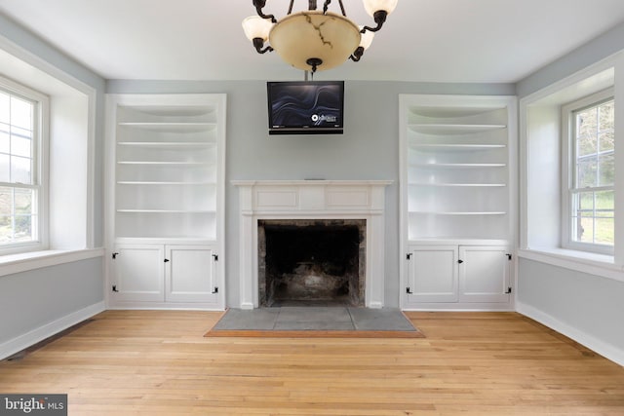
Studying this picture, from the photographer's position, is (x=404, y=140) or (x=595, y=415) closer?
(x=595, y=415)

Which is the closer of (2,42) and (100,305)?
(2,42)

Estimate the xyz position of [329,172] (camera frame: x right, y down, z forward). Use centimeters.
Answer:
(19, -39, 326)

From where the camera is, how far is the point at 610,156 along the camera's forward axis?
2719 millimetres

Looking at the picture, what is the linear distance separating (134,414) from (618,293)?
3.47 m

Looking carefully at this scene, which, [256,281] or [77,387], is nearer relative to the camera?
[77,387]

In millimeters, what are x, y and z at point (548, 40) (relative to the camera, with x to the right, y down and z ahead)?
(1986, -1408, 2449)

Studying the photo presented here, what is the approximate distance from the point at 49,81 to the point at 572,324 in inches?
206

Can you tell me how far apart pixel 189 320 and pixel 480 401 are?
8.45 feet

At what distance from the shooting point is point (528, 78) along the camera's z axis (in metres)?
3.12

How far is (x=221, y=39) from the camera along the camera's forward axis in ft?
8.09

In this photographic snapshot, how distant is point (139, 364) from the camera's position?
7.10 ft

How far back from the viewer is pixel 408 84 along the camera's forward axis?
3.25 metres

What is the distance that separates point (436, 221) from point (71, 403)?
12.0 feet

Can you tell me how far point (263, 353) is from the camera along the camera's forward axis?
7.64ft

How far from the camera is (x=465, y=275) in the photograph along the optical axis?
328cm

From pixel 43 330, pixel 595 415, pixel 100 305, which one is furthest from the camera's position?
pixel 100 305

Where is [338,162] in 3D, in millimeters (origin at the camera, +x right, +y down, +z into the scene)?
(300, -512, 3260)

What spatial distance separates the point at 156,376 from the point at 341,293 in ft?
7.20

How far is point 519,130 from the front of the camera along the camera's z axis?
325 cm

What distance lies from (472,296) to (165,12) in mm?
3937

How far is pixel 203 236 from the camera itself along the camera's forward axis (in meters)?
3.49

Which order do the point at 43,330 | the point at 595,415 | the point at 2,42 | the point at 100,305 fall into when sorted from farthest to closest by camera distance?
the point at 100,305
the point at 43,330
the point at 2,42
the point at 595,415
